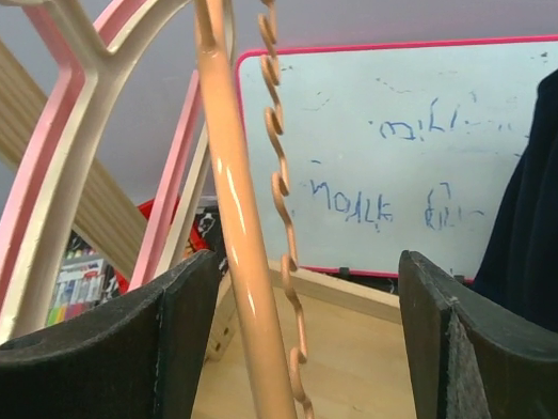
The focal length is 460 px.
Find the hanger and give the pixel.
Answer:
(234, 213)

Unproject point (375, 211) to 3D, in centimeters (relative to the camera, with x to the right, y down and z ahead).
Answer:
(12.6, 0.2, 59.4)

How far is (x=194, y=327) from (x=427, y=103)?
47.0 cm

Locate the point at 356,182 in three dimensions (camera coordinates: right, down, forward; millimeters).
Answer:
(101, -35, 590)

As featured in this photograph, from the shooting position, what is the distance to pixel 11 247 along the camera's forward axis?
0.174 m

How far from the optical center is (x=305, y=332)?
2.000ft

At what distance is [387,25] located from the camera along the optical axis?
52.1cm

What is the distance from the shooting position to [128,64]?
0.237m

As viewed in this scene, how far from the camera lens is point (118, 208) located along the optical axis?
400 mm

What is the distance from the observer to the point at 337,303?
0.621 m

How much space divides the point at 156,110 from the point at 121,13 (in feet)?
1.514

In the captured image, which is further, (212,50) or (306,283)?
(306,283)

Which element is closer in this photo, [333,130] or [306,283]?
[333,130]

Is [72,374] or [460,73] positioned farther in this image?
[460,73]

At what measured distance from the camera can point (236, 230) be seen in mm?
139

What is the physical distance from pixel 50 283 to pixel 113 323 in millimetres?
109

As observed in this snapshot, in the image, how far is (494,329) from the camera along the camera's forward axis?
0.248 feet

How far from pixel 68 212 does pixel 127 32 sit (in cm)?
9.6
